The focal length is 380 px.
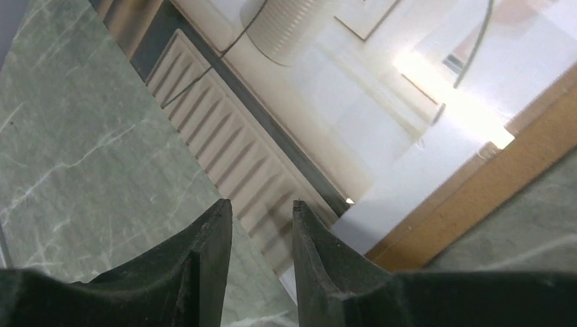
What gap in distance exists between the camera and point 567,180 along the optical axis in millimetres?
111

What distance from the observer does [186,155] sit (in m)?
0.20

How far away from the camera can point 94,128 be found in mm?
252

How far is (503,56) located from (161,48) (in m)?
0.17

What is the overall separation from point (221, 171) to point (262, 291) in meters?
0.06

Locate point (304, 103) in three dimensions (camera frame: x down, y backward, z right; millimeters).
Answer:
(-25, -156, 6)

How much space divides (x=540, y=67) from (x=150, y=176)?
0.19m

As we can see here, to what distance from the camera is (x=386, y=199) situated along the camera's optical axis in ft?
0.45

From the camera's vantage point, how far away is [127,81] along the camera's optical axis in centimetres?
23.3

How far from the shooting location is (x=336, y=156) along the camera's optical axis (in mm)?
146

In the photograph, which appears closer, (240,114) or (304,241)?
(304,241)

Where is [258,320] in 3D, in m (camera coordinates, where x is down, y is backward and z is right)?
(0.071, -0.170, -0.014)

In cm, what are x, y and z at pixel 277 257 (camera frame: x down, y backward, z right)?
(4.0, -16.1, -0.5)

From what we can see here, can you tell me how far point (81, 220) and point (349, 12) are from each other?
22.4 centimetres

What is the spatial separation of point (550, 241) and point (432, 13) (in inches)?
3.19

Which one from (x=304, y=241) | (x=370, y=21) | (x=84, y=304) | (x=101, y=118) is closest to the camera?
(x=84, y=304)

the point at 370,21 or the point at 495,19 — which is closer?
the point at 495,19

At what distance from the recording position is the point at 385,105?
5.37 inches

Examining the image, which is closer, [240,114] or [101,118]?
[240,114]

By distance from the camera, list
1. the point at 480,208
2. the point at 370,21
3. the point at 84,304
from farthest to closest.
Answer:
the point at 370,21, the point at 480,208, the point at 84,304

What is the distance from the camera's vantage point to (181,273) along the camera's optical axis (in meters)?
0.07

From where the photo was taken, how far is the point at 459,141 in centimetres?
12.3

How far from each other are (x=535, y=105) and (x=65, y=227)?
0.956 ft
